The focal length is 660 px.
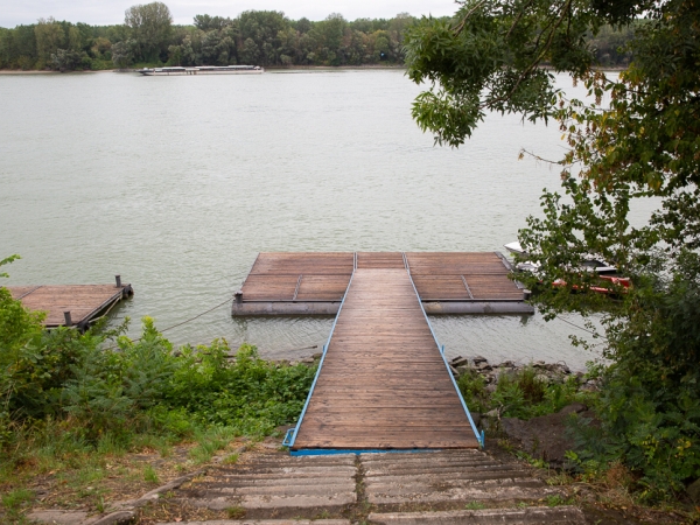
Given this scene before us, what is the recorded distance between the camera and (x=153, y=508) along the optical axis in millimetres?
4540

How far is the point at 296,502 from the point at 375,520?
2.10 ft

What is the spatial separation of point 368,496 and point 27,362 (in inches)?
181

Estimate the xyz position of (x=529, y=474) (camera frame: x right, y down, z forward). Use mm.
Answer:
(1609, 1903, 5878)

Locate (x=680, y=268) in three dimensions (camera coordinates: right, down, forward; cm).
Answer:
(368, 7, 724)

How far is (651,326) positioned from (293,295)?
40.4 feet

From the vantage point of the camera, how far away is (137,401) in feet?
28.2

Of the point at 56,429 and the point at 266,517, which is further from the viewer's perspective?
the point at 56,429

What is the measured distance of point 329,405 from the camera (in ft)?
28.4

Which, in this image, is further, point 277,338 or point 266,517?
point 277,338

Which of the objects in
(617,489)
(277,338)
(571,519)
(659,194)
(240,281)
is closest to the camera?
(571,519)

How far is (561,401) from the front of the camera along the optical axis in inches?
369

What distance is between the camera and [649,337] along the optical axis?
22.2 feet

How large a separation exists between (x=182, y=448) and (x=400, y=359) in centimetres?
407

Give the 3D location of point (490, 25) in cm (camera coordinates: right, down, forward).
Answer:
(145, -244, 674)

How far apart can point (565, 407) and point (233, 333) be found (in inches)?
401

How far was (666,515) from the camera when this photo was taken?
4.73 m

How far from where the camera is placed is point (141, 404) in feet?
28.6

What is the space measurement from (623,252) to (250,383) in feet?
19.3

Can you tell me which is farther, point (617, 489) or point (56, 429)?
point (56, 429)

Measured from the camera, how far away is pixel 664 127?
5591mm

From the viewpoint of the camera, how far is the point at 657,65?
544 cm

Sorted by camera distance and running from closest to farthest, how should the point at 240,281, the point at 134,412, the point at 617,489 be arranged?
the point at 617,489, the point at 134,412, the point at 240,281
